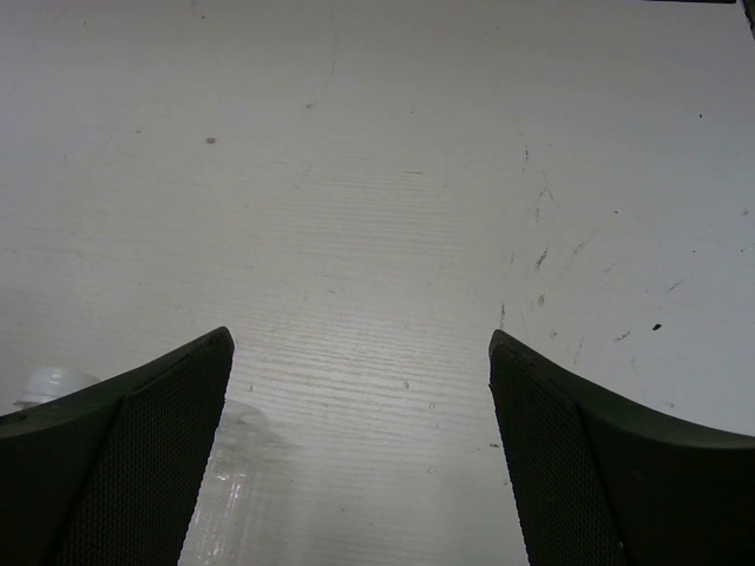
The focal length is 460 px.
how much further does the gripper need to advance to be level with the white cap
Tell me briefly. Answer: Close to 3.4 centimeters.
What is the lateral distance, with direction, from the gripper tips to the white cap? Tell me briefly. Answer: Should be 17.2 centimeters to the left.
